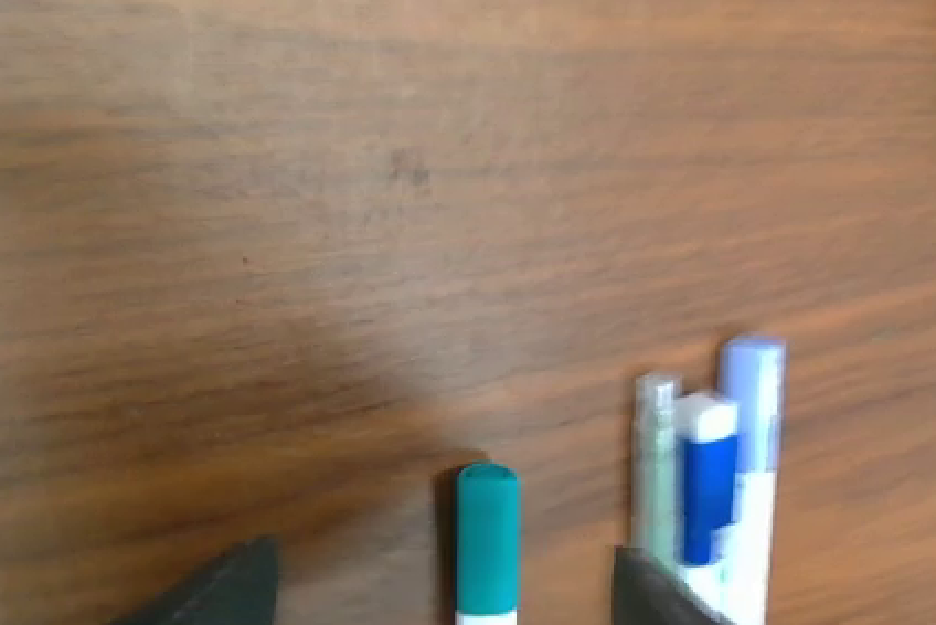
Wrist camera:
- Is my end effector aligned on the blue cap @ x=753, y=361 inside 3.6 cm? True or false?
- false
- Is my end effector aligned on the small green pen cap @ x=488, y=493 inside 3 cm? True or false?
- true
